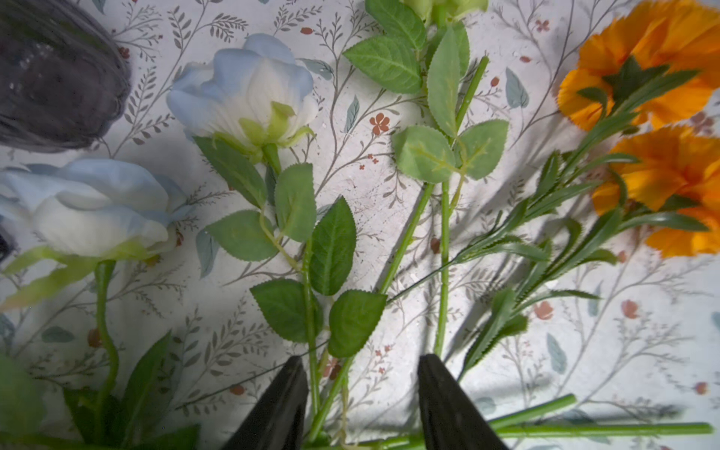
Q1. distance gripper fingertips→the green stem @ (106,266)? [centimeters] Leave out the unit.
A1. 16.2

